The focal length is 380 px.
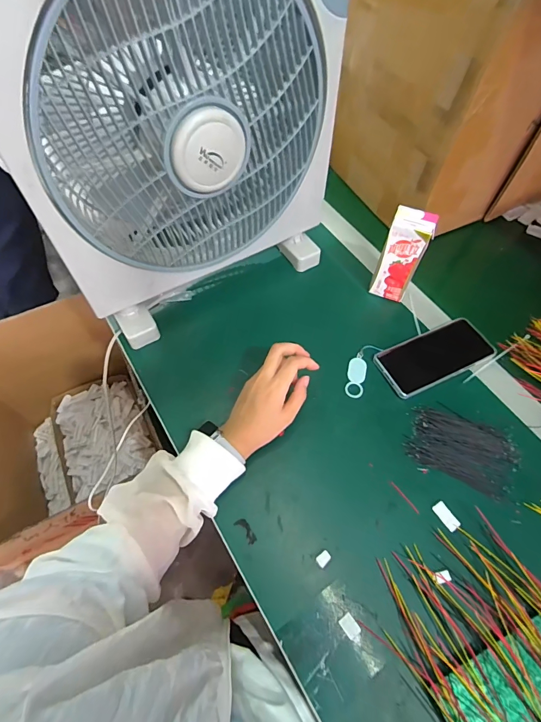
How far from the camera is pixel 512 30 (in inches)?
16.00

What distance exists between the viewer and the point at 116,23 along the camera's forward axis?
302 mm

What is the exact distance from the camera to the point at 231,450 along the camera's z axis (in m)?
0.44

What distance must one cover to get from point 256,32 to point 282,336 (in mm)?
350

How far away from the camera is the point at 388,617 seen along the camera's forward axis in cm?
38.9

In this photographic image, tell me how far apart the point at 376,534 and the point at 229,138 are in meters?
0.46

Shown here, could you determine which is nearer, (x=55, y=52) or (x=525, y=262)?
(x=55, y=52)

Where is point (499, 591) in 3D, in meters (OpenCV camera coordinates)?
(0.231, 0.232, 0.388)

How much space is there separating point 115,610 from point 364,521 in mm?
266

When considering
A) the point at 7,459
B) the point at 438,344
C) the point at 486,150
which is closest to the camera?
the point at 486,150

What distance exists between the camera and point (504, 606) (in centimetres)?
38.1

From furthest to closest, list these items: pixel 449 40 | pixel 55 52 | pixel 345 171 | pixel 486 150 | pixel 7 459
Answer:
pixel 7 459, pixel 345 171, pixel 486 150, pixel 449 40, pixel 55 52

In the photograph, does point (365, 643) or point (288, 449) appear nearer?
point (365, 643)

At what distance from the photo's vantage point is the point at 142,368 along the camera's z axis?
0.53 m

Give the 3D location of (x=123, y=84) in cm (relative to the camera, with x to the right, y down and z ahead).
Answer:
(-12.7, -23.8, 33.1)

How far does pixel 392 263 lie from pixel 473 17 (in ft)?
0.89

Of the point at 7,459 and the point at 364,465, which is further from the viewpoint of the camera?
the point at 7,459

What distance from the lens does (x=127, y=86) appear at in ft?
1.10

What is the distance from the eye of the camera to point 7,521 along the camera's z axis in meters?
0.80

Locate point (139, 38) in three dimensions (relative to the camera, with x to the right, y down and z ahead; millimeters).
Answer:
(-107, -263, 314)

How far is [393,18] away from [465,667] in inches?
29.59

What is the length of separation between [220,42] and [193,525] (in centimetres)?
45.9

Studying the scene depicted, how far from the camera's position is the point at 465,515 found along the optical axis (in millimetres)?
433
